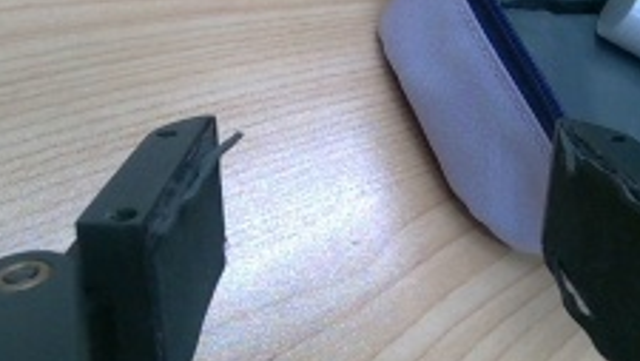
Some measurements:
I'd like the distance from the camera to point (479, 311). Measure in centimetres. I'd estimate 16.8 cm.
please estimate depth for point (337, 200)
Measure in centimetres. 17.1 cm from the camera.
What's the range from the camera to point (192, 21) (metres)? Point (192, 21) sits about 0.184 m away.
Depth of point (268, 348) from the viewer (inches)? 5.7 in or so.
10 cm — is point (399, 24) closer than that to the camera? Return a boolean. false
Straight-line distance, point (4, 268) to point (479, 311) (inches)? Approximately 5.0 in.
